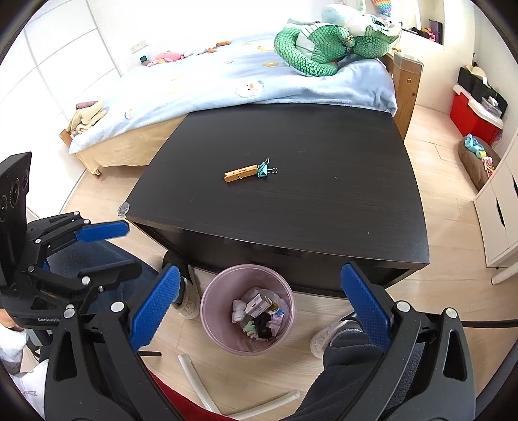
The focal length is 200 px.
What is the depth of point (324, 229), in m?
0.264
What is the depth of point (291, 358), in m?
0.460
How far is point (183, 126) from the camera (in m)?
0.513
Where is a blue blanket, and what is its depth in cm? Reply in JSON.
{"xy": [245, 70], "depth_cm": 63.2}
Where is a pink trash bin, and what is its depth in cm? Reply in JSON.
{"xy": [230, 284], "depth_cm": 48.3}
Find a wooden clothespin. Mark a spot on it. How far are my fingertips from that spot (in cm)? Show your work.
Where the fingertips would meet: pixel (260, 264), depth ≈ 12.9 cm
Wooden clothespin: pixel (238, 174), depth ≈ 33.9 cm
Forward = object depth − fingertip depth = 33.9 − 12.9 = 21.0 cm
Right of the fingertips ≈ -3.6 cm
Down from the fingertips ≈ -9.7 cm
Total distance = √(forward² + right² + down²) = √(21.0² + (-3.6)² + (-9.7)²) = 23.4 cm
